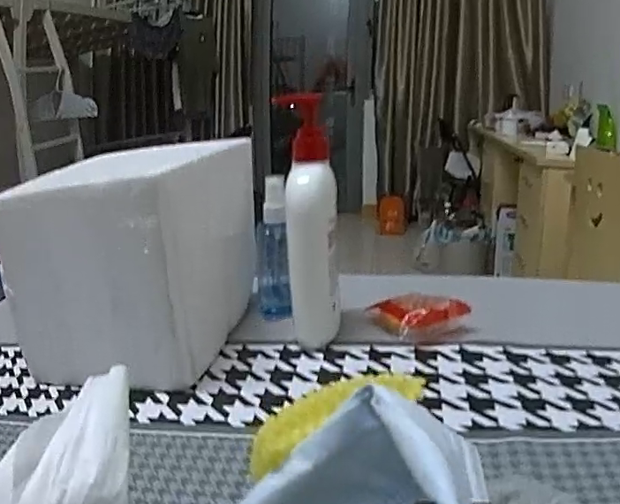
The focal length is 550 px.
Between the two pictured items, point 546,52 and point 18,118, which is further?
point 546,52

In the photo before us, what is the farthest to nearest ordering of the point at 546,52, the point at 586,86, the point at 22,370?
the point at 546,52 > the point at 586,86 > the point at 22,370

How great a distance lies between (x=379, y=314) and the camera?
18.47 inches

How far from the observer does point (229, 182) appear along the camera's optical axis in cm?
45.3

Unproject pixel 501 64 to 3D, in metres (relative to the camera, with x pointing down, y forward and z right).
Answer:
(-1.385, 3.548, 1.256)

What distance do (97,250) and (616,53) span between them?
2.694 m

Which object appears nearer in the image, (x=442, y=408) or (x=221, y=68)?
(x=442, y=408)

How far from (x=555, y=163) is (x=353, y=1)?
8.678 feet

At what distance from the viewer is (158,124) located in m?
3.973

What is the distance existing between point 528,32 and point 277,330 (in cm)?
370.9

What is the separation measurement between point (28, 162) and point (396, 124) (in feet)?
8.554

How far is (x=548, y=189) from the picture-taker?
5.639 ft

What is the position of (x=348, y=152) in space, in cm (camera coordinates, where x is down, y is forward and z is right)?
(-75.6, 408.3, 26.5)

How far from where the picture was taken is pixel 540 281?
555 mm

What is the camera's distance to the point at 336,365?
0.408 metres

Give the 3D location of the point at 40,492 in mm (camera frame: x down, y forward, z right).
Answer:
(72, 156, -97)

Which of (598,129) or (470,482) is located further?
(598,129)

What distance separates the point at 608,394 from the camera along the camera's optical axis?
33.3cm

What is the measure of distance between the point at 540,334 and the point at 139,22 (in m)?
3.005

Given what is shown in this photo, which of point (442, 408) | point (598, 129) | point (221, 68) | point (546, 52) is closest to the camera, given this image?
point (442, 408)

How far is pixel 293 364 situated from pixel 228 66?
12.327 feet

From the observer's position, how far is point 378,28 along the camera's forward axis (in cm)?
365.1

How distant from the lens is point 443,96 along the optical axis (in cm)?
366.3
